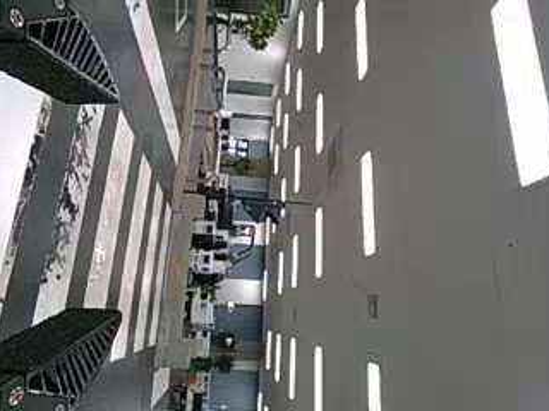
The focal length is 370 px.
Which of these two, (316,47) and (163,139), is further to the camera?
(316,47)

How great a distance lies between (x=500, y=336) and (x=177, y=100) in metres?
5.585

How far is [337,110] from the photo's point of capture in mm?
6339

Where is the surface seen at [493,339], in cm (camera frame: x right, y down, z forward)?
(131.7, 81.4, 230.0)

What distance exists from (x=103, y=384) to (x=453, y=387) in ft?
9.778

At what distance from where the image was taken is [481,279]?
8.050ft

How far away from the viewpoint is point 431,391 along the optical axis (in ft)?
9.529

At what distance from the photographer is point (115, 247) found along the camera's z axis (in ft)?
11.392

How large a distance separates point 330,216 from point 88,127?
431.0 cm

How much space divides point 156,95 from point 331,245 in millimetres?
3441

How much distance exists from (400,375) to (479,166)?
79.20 inches

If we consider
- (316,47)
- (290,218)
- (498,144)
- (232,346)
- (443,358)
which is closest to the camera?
(498,144)

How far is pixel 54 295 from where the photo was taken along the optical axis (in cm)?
229.0

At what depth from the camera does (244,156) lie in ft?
37.556

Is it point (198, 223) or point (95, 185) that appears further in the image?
point (198, 223)

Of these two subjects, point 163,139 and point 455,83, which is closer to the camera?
point 455,83

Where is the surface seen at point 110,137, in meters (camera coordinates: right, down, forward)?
(-1.397, -0.578, 3.099)

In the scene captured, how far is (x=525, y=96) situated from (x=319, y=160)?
511.1cm

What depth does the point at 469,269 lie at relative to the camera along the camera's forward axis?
8.463 ft

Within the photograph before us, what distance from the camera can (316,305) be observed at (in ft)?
21.856

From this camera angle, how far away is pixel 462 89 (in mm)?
2812

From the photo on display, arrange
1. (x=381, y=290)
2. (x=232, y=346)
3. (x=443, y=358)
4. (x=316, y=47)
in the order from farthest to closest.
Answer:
(x=232, y=346), (x=316, y=47), (x=381, y=290), (x=443, y=358)

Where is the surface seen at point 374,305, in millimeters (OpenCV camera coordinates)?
(1089, 1095, 4117)
